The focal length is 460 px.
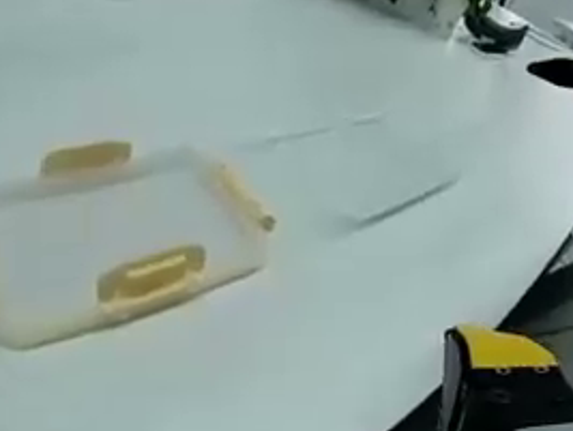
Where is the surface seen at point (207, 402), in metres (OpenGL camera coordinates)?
(-0.036, -0.092, -0.207)

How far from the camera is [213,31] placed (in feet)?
1.745

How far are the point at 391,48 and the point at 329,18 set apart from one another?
0.403ft

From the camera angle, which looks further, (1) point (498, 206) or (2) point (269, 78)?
(2) point (269, 78)

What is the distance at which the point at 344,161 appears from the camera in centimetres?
39.6

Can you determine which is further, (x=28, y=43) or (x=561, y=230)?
(x=561, y=230)

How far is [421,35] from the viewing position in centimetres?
82.0

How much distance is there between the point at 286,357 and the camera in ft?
0.787

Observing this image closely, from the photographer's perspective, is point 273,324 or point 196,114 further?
point 196,114

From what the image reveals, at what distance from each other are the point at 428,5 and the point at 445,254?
0.715m

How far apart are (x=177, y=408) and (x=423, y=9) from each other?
91.3 cm

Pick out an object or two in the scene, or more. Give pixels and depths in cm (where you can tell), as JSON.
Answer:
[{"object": "clear container", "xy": [99, 245]}, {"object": "white table", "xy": [207, 35], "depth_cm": 51.6}]

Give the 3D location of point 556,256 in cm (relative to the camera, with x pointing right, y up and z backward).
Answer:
(27.3, -5.4, -40.2)

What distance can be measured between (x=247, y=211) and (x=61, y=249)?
0.126 m

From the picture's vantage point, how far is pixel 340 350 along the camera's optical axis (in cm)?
25.3

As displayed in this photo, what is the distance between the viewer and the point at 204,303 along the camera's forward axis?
24.9 cm

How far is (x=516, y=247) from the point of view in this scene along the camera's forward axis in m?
0.381

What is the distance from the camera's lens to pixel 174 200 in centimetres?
29.8
